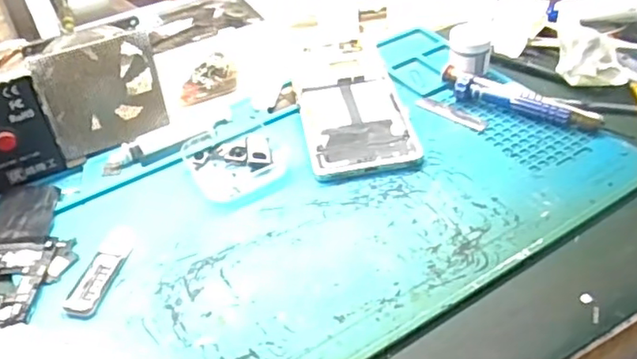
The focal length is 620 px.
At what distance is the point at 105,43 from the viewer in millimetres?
414

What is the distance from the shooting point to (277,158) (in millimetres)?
429

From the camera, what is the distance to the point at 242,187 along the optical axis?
0.416 metres

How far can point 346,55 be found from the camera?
519mm

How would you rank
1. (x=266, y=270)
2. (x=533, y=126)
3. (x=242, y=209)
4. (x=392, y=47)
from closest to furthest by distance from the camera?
(x=266, y=270) → (x=242, y=209) → (x=533, y=126) → (x=392, y=47)

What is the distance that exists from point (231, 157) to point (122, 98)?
3.53 inches

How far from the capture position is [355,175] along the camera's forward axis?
0.412 m

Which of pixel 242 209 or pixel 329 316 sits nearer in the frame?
pixel 329 316

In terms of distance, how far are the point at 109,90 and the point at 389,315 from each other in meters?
0.250

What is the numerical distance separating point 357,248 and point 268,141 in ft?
0.378

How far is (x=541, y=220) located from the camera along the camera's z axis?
372 millimetres

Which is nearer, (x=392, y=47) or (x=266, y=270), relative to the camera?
(x=266, y=270)

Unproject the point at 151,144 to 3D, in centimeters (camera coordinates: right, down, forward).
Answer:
(-12.1, -2.5, 44.5)

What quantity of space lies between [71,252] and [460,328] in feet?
0.775

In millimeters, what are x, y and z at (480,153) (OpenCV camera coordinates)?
(112, -18, 424)

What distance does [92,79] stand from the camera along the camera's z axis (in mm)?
422

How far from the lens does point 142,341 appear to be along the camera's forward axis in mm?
330

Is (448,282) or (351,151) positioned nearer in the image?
(448,282)

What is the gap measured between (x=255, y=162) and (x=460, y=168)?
0.139 metres

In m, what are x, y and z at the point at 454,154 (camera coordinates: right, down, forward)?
(0.094, -0.017, 0.425)

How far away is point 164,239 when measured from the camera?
1.264 ft

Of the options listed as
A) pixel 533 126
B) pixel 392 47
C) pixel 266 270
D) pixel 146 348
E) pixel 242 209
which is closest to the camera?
pixel 146 348

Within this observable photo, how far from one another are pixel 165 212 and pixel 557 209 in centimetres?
24.8
